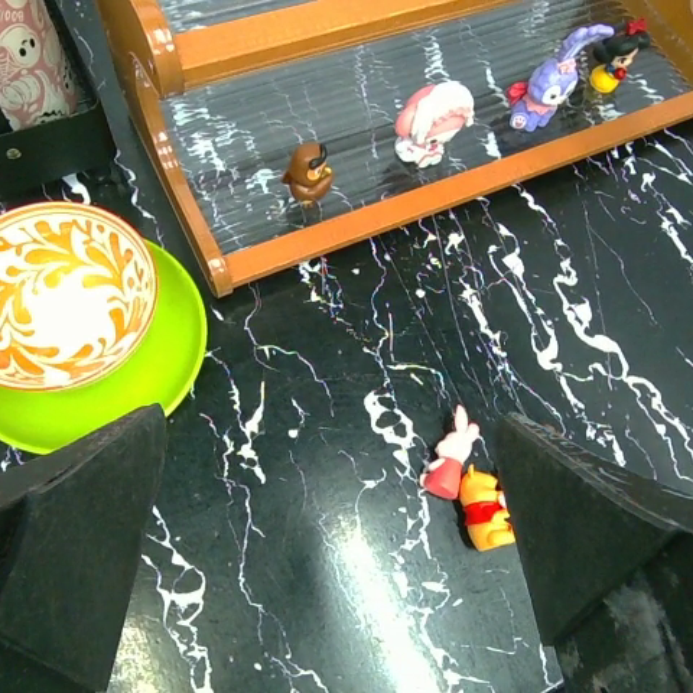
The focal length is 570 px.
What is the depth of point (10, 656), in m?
0.078
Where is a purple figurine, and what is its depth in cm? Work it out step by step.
Position in the image: (534, 100)
Edges: (543, 62), (575, 87)
Size in the image = √((575 - 543)² + (87 - 62)²) = 41 px
True size ≈ 3.0 cm
Distance from the camera = focal length × true size / size in the image = 570 × 3.0 / 41 = 41.7 cm
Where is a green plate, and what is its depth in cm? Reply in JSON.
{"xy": [38, 422], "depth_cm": 33.0}
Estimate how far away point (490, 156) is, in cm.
45.7
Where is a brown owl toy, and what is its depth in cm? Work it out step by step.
Position in the image: (306, 176)
Edges: (299, 200), (323, 144)
Size in the image = √((323 - 299)² + (200 - 144)²) = 61 px
True size ≈ 3.9 cm
Distance from the camera = focal length × true size / size in the image = 570 × 3.9 / 61 = 36.4 cm
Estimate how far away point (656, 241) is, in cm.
44.9
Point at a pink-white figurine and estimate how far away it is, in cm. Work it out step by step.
Position in the image: (439, 111)
Edges: (399, 157), (463, 85)
Size in the image = √((463 - 399)² + (157 - 85)²) = 96 px
True size ≈ 6.5 cm
Distance from the camera = focal length × true size / size in the image = 570 × 6.5 / 96 = 38.6 cm
